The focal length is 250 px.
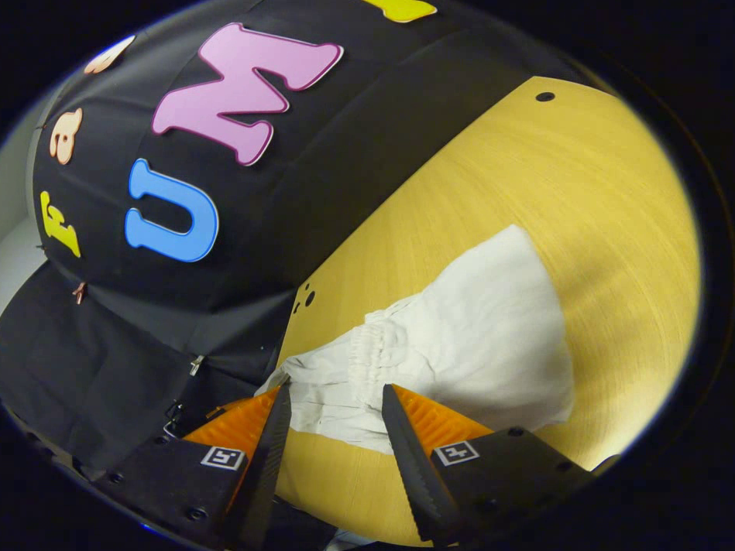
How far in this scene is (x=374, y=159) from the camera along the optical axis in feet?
1.60

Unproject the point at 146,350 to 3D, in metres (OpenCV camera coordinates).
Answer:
(-0.919, 0.364, 0.698)

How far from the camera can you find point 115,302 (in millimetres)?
652

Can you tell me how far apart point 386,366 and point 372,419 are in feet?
0.24

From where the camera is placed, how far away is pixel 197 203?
1.558 feet

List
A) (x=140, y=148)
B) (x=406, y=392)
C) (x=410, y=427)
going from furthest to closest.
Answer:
(x=140, y=148)
(x=406, y=392)
(x=410, y=427)

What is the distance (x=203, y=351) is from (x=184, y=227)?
70.3 cm

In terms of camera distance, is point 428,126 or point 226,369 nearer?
point 428,126

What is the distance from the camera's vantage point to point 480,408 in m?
0.12

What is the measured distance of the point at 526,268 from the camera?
156 millimetres

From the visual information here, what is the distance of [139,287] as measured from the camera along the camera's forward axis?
0.66 metres

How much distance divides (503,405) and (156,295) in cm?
107.9

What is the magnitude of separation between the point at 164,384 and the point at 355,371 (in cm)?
102.7

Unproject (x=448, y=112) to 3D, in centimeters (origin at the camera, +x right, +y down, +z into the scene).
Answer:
(19.4, -38.9, 40.3)

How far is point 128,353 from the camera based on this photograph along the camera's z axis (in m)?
0.61

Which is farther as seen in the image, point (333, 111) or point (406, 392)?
point (333, 111)

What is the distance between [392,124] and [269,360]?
3.517ft

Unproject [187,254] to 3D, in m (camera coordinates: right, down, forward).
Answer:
(-0.526, -0.075, 0.596)

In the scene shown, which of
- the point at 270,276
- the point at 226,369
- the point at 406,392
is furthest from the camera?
the point at 226,369

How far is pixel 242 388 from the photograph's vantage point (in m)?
0.94

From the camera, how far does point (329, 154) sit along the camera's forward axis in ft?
1.50

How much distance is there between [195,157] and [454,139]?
22.43 inches
